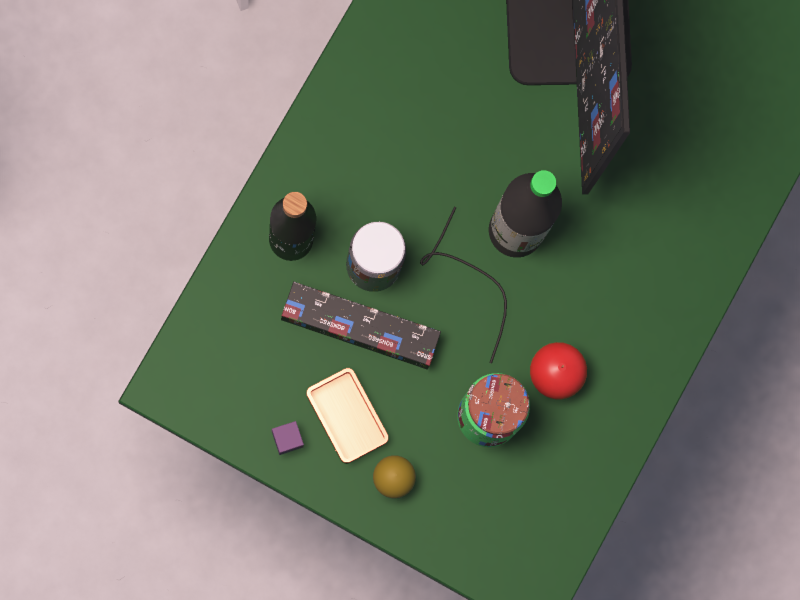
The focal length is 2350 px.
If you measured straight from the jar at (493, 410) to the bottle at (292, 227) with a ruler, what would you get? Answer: 1.1 feet
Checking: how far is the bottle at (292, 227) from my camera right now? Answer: 9.9 feet
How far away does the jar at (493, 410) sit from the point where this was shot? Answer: 9.9 feet
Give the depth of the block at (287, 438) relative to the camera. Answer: 10.2 feet
